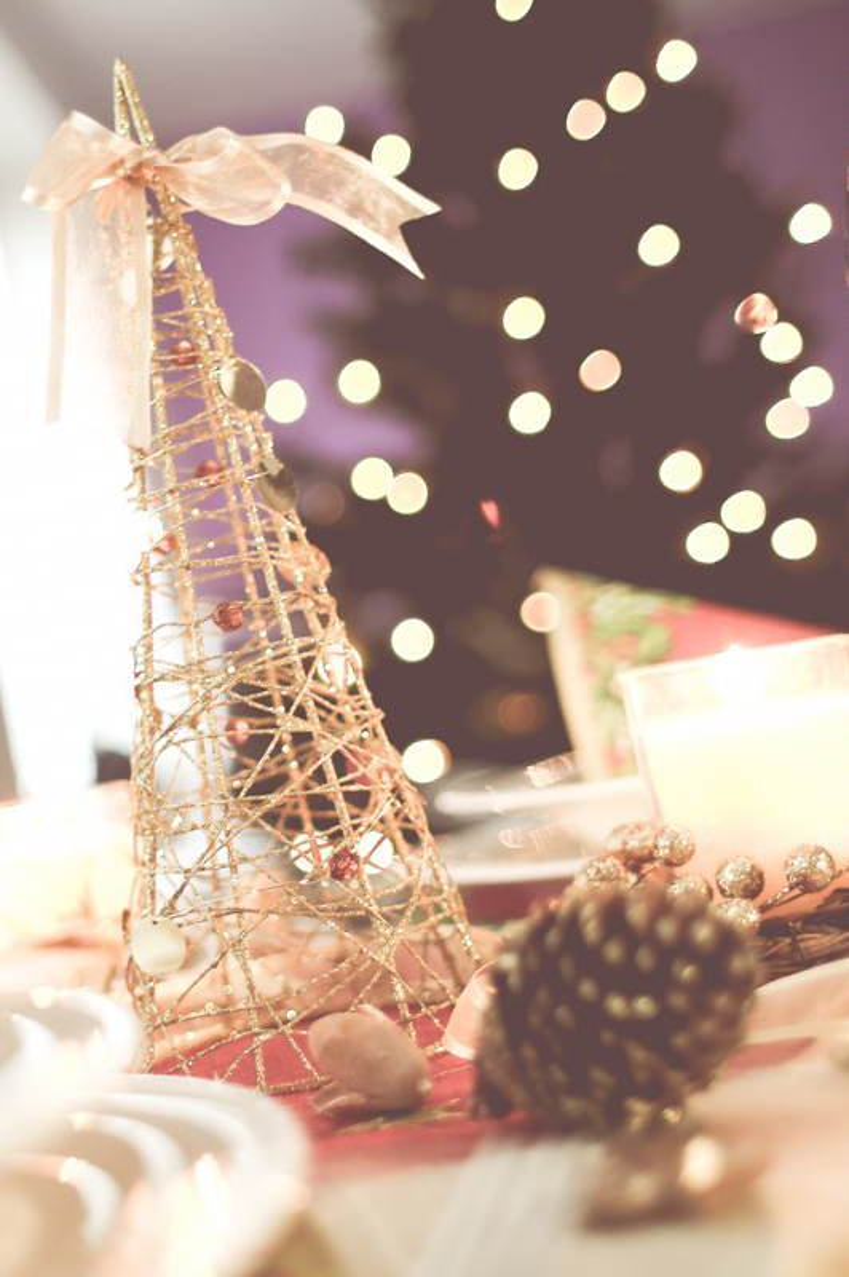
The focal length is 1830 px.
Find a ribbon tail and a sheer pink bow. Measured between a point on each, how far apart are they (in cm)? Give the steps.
Ribbon tail: at (106, 316), depth ≈ 48.8 cm
Sheer pink bow: at (120, 240), depth ≈ 48.9 cm
Difference across the image ≈ 2.1 cm
Depth difference = 48.9 − 48.8 = 0.1 cm
Total distance = √(difference across the image² + depth difference²) = √(2.1² + 0.1²) = 2.1 cm
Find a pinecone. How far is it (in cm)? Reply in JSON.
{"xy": [613, 1008], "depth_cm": 37.0}
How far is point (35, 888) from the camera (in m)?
0.635
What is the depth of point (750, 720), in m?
0.522
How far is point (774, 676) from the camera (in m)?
0.525
